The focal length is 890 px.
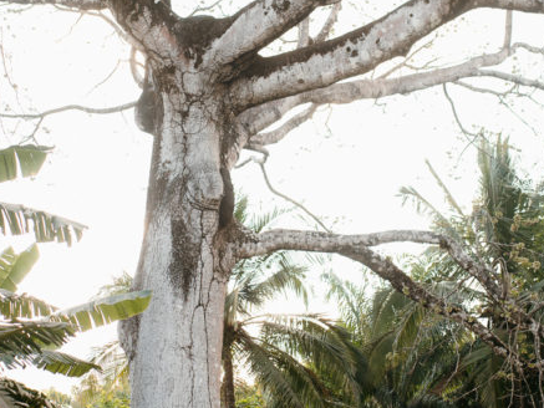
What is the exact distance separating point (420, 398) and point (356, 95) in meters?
11.5

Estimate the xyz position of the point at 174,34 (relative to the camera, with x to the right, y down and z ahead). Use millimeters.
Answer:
(-1292, -2245, 11833)

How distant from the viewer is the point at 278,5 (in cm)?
1125

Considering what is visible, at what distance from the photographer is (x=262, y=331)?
68.0ft

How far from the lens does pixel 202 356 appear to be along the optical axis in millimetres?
10903

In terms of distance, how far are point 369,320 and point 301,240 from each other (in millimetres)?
14147

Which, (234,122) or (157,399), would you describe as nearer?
(157,399)

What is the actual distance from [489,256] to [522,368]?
195cm

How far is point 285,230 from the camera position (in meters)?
12.1

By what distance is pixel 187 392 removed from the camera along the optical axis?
10567 mm

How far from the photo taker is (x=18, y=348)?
7.75 metres

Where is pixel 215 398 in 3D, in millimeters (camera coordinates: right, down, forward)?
(-693, 2402, 10877)

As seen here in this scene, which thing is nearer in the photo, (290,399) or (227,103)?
(227,103)

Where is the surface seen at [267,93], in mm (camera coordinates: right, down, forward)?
(-76, -1496, 12216)

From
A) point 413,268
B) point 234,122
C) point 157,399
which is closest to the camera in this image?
point 157,399

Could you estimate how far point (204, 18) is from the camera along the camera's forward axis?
40.5 ft

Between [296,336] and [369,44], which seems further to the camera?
[296,336]

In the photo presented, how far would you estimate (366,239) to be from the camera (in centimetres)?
1168

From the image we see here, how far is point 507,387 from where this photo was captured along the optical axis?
21.9m

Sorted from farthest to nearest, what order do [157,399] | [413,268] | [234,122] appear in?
[413,268], [234,122], [157,399]

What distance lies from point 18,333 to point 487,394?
15.9 meters

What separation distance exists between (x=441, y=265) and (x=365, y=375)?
11.7 meters

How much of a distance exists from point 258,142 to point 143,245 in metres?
4.13
